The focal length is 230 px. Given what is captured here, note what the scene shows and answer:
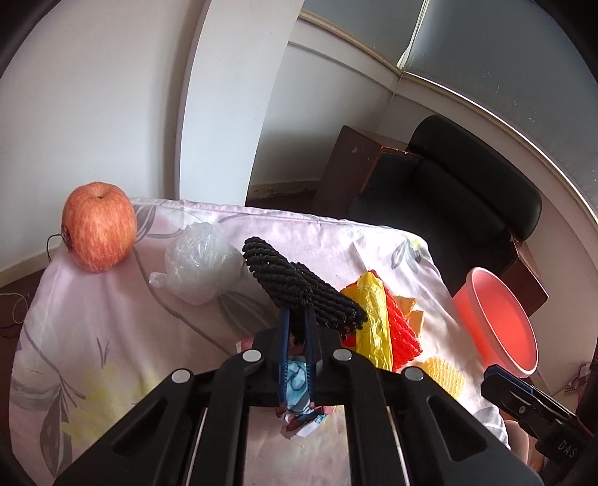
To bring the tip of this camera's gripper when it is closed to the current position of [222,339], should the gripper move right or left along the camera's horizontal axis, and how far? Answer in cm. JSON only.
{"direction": "left", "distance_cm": 5.8}

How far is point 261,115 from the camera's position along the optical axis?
0.65 meters

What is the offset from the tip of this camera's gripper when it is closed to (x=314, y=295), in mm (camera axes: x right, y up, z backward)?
(10, 11, 0)

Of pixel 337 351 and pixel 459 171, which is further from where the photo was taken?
pixel 459 171

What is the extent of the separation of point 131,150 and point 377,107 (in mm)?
1403

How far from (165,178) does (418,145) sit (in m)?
1.18

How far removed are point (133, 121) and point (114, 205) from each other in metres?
0.61

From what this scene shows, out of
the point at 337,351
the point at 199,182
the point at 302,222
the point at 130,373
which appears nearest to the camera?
the point at 337,351

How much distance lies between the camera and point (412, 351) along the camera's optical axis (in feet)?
0.51

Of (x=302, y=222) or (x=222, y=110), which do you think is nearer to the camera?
(x=302, y=222)

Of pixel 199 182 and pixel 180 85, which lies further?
pixel 199 182

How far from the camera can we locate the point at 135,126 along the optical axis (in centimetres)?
50.3

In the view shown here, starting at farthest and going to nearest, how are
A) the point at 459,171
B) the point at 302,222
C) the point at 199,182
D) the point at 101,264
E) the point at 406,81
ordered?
the point at 406,81, the point at 459,171, the point at 199,182, the point at 302,222, the point at 101,264

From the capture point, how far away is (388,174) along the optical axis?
0.82m

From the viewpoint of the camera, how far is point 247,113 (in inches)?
24.38

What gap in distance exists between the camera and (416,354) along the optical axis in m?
0.15

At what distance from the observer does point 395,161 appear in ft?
2.57

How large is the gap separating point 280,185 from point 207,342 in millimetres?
1183

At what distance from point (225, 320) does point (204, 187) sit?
67.5cm

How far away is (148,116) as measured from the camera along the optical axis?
510 millimetres

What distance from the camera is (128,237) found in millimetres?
165

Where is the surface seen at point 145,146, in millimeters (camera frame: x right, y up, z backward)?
(-499, 352, -574)

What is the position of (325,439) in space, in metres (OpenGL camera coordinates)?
(0.021, -0.138, -0.129)

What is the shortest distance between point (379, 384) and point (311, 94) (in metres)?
1.19

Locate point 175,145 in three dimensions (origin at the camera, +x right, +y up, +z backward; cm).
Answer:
(-41.7, 36.9, -64.7)

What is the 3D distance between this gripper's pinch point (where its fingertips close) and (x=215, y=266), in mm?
68

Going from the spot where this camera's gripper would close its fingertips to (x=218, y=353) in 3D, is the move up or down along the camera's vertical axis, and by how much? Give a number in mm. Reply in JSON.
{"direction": "down", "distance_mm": 41}
